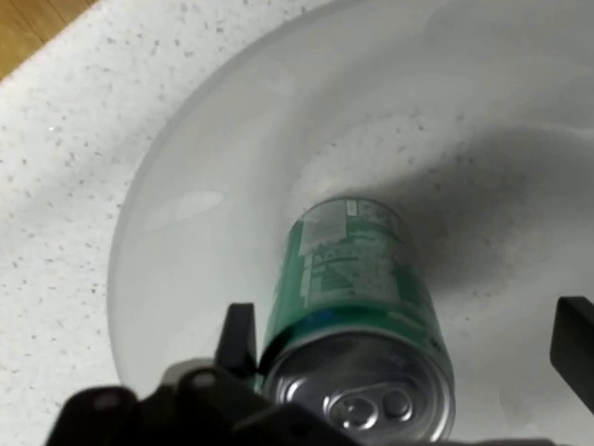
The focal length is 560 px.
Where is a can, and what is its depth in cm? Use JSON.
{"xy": [354, 363], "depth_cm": 14.5}
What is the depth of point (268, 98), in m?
0.220
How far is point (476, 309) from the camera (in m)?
0.256
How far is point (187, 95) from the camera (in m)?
0.221
